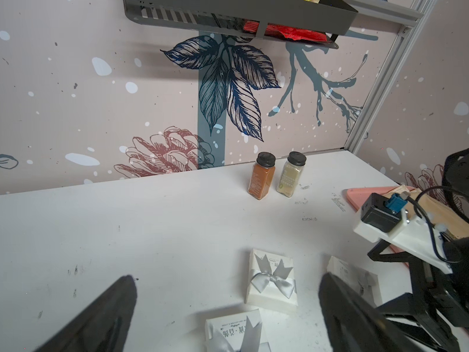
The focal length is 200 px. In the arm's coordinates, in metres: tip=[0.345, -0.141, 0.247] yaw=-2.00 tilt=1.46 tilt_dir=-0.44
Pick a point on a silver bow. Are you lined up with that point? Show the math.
Silver bow: pixel (264, 276)
Going straight down, the gripper lands: below the picture
Offset right in the picture ≈ 0.080 m
Offset up in the picture ≈ 0.120 m
Picture right, in the arm's axes = (cos(yaw), sin(yaw)) = (cos(-2.00), sin(-2.00)) = (-0.416, -0.909)
Picture up, in the arm's axes = (-sin(yaw), cos(yaw)) = (0.909, -0.416)
Move = offset right · picture right + offset up · picture up = 0.080 · (-0.416, -0.909) + 0.120 · (0.909, -0.416) = (0.076, -0.123) m
Goal = tip + move = (0.345, -0.141) + (0.076, -0.123) = (0.421, -0.264) m
Distance to move = √(0.076² + (-0.123)²) = 0.145 m
Lined up (within 0.02 m)? 0.145 ≥ 0.02, so no
